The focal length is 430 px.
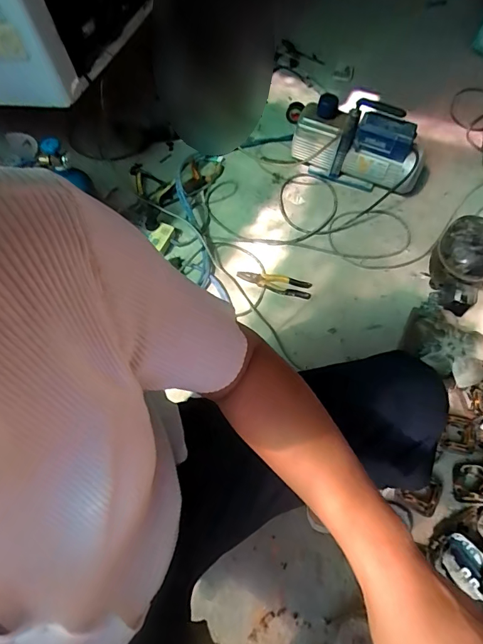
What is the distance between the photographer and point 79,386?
23.1 cm

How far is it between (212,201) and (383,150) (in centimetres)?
50.8

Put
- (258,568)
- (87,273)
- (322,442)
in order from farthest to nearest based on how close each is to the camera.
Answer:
1. (258,568)
2. (322,442)
3. (87,273)

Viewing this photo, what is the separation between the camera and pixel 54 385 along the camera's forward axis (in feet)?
0.721

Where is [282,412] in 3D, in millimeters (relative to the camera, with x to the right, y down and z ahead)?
(34, 74, 349)

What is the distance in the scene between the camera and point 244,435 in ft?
1.229

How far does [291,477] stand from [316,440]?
1.59 inches

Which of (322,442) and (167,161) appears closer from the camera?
(322,442)

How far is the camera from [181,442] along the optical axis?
1.611 feet

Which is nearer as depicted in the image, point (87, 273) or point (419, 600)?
point (87, 273)

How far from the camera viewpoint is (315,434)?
336 millimetres

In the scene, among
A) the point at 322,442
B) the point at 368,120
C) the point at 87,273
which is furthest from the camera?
the point at 368,120

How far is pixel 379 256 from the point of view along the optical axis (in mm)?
1193

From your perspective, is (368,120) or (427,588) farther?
(368,120)

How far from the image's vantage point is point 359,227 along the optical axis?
1.233 meters

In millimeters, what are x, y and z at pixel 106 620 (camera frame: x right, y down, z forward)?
(-98, 215, 307)

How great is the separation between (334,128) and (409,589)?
1148mm

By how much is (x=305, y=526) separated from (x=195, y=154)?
1.049m

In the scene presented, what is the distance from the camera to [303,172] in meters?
1.310

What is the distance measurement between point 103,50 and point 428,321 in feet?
3.284

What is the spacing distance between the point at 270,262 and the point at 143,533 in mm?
911

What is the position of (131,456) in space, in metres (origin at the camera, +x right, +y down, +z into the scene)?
(-0.076, 0.092, 0.293)

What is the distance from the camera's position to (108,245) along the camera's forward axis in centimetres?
21.8
